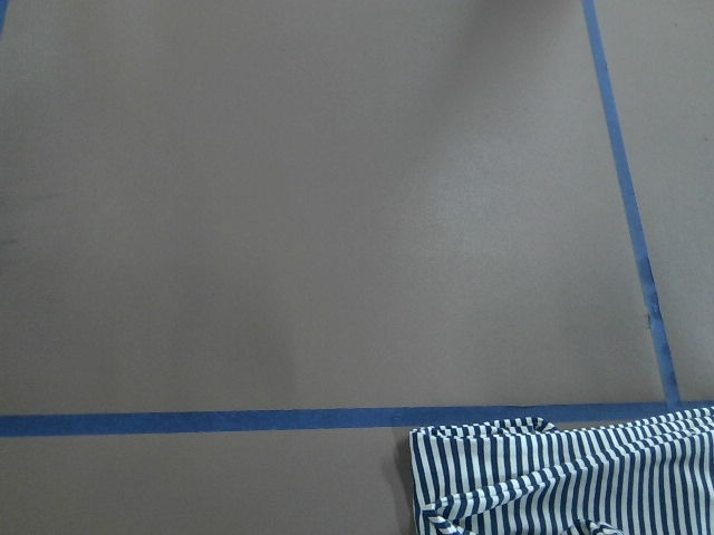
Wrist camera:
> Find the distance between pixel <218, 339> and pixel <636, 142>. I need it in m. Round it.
Looks like 0.31 m.
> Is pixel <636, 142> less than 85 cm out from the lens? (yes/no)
yes
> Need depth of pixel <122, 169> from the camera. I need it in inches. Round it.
I'd estimate 11 in.
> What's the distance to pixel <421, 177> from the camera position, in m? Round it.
Looks like 0.32 m.
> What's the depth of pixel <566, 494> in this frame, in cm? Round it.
It's about 27 cm away.
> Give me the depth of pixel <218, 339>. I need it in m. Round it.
I'd estimate 0.27 m.
